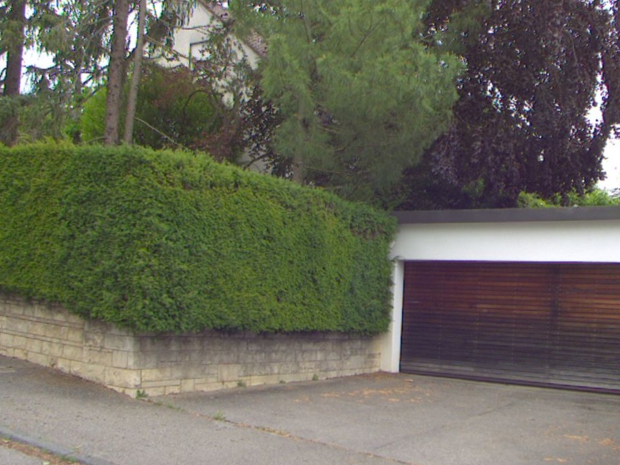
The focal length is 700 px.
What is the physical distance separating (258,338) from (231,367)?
606 millimetres

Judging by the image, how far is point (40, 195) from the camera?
27.3ft

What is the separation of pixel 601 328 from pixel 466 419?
12.2 feet

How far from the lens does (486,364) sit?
11.3 metres

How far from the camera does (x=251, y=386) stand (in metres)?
9.25

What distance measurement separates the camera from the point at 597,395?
1014 cm

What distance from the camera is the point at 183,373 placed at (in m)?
8.26

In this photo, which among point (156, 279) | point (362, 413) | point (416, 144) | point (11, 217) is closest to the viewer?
point (156, 279)

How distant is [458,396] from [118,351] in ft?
15.0

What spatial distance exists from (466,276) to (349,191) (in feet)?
8.47

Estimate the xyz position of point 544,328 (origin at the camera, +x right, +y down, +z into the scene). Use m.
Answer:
(3.74, 1.46, 10.84)

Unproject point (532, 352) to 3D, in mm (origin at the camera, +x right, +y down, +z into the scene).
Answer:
(3566, 1841, 10877)

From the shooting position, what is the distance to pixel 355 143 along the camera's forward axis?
11.6m

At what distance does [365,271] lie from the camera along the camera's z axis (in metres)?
10.9

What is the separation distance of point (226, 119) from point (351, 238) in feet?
21.2

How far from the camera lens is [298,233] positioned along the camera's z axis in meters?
9.38

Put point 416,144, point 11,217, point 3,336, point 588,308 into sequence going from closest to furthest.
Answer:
point 11,217, point 3,336, point 588,308, point 416,144

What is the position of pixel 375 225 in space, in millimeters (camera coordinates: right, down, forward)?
(1075, -107, 11429)

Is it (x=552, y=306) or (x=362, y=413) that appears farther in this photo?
(x=552, y=306)

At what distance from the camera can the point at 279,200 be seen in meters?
9.17

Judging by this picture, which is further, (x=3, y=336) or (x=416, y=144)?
(x=416, y=144)

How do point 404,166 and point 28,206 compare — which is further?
point 404,166

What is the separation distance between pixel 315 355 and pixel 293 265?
5.65 ft
